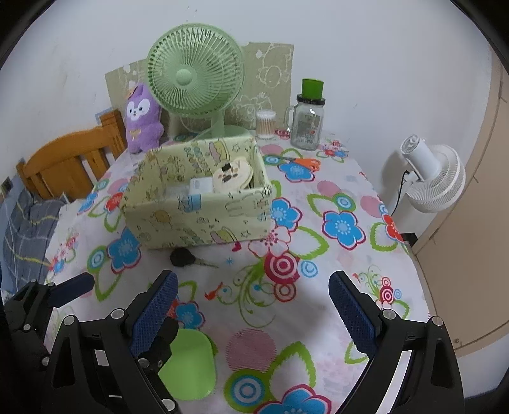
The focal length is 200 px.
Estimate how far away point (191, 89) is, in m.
0.30
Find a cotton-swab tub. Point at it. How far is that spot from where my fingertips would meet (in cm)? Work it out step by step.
Where the fingertips would meet: pixel (254, 272), depth ≈ 12.9 cm
Cotton-swab tub: pixel (266, 124), depth ≈ 49.4 cm
Ahead = object depth − fingertip depth = 49.4 − 12.9 = 36.5 cm
Right of the fingertips ≈ 3.4 cm
Down from the fingertips ≈ -29.3 cm
Straight-line distance = √(ahead² + right² + down²) = √(36.5² + 3.4² + (-29.3)²) = 46.9 cm
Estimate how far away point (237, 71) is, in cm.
28.6
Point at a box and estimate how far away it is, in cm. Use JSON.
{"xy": [197, 213], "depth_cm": 22.8}
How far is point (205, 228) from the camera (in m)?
0.25
